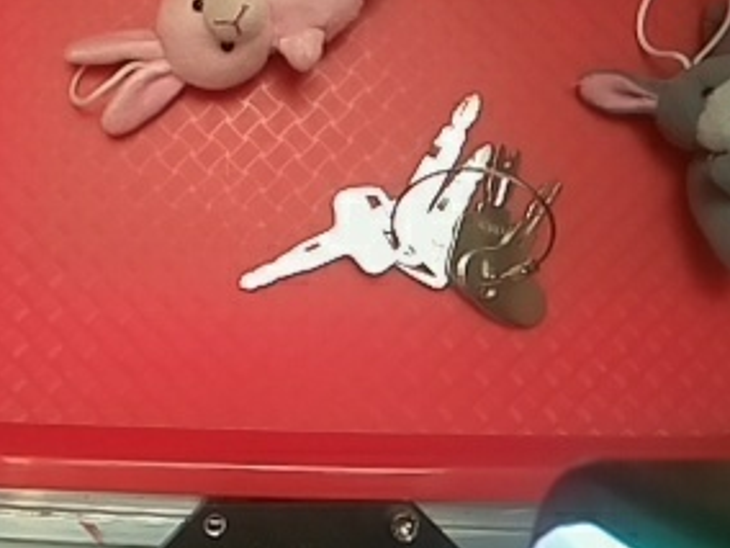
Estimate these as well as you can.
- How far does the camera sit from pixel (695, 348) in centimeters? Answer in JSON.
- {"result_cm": 30.2}
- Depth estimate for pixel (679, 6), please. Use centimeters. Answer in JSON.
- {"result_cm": 30.9}
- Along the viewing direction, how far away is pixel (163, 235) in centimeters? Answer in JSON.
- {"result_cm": 27.4}
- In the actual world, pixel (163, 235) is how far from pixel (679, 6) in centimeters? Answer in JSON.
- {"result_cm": 19.4}
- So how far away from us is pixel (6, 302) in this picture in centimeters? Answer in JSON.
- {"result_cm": 26.4}
